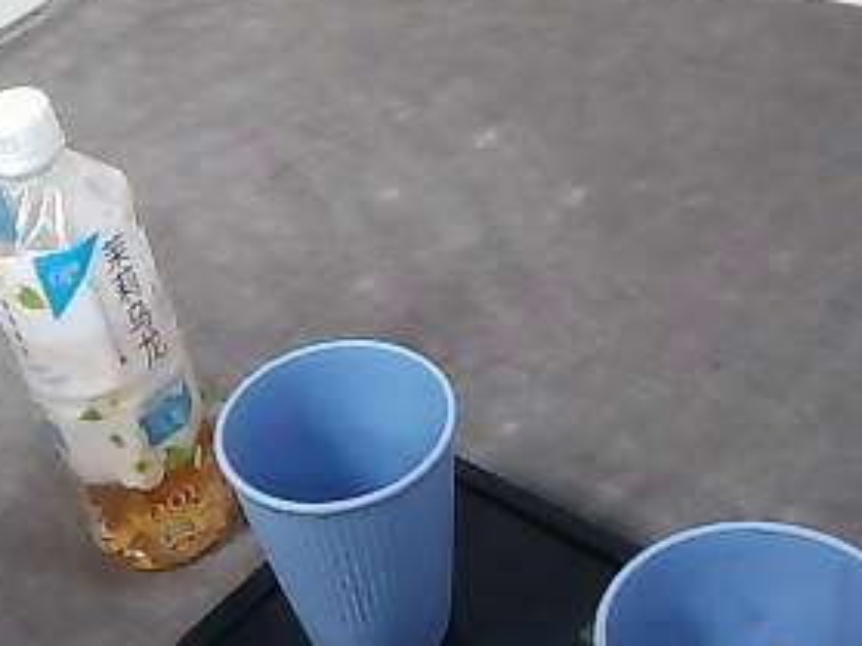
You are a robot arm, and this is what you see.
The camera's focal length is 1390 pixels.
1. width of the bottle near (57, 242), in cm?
Close to 5.8 cm.
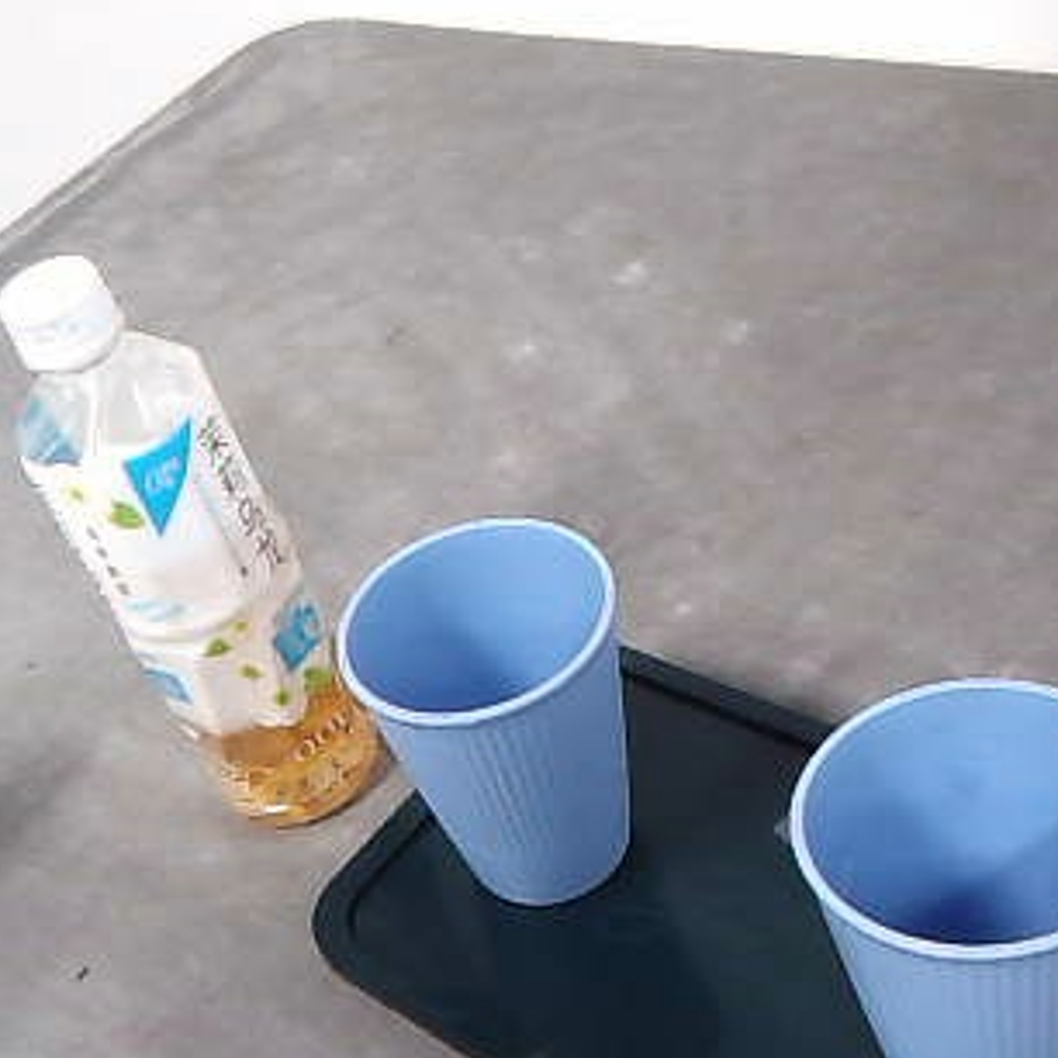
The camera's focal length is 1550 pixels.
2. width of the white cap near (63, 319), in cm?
Close to 3.0 cm.
